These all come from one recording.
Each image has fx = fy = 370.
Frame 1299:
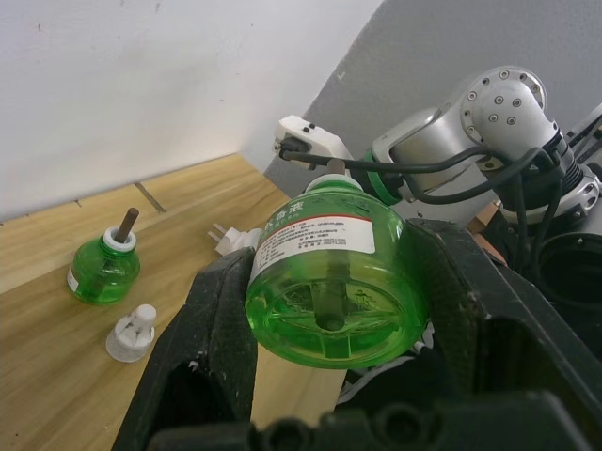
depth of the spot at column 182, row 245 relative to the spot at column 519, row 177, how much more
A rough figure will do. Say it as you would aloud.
Five centimetres.
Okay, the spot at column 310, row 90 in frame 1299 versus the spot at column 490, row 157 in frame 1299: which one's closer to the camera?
The spot at column 490, row 157 in frame 1299.
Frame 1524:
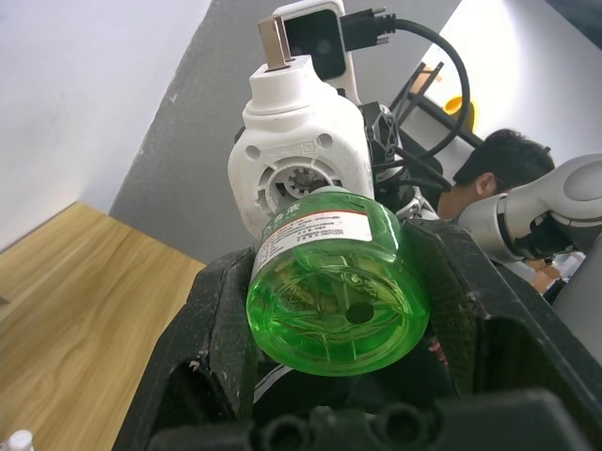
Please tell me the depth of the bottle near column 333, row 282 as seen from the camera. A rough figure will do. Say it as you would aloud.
Nine centimetres.
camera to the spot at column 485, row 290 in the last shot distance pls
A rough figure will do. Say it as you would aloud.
Seven centimetres.
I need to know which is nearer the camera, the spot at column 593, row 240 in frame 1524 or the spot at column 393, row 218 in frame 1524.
The spot at column 393, row 218 in frame 1524.
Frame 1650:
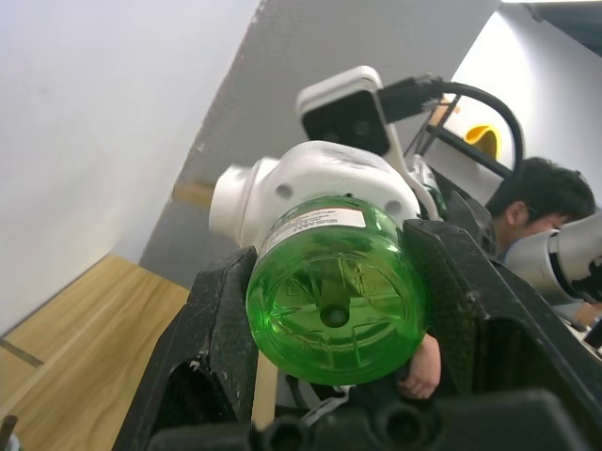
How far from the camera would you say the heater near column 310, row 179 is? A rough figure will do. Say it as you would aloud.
Twelve centimetres.
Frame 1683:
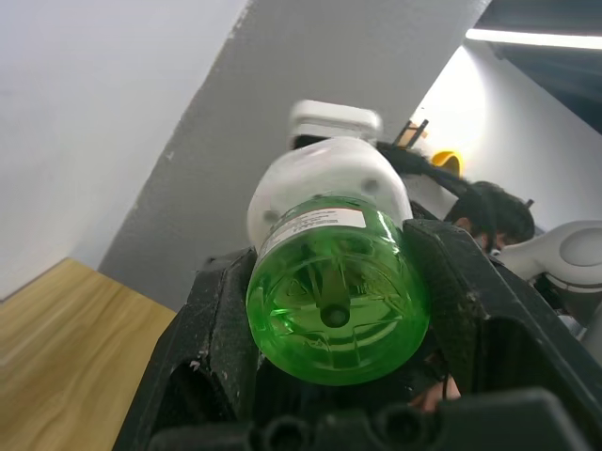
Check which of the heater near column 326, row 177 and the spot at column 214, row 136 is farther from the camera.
The spot at column 214, row 136.
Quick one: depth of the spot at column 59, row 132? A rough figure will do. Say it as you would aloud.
Twenty-seven centimetres.
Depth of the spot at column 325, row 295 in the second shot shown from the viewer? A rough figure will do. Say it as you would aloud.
Nine centimetres.
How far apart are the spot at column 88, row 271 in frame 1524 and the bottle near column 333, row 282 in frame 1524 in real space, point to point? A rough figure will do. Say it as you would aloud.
Thirty-seven centimetres.
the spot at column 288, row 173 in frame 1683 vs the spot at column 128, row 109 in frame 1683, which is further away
The spot at column 128, row 109 in frame 1683.
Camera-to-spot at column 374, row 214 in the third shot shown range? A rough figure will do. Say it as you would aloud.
Ten centimetres.
